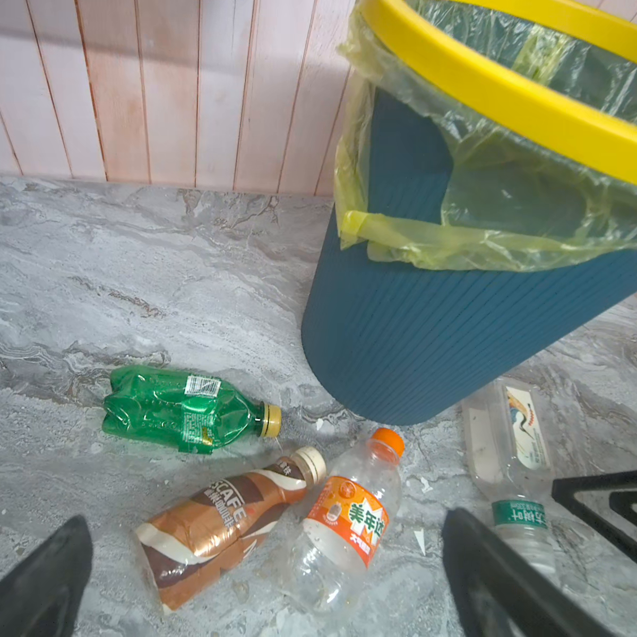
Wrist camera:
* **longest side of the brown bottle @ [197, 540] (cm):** 15.8
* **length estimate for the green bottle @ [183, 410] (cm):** 15.3
